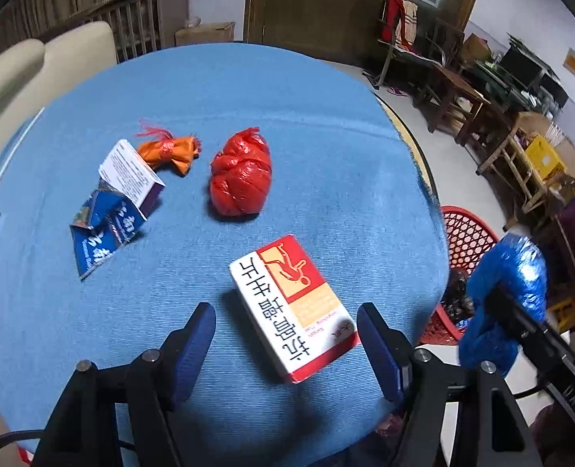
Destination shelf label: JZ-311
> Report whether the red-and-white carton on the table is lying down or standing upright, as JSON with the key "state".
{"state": "lying down"}
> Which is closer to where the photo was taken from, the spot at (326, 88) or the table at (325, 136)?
The table at (325, 136)
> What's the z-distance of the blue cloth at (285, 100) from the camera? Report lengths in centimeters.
34.1 centimetres
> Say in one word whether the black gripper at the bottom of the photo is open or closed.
Open
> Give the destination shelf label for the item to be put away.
JZ-311
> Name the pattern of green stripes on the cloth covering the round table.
No green stripes; it's plain blue.
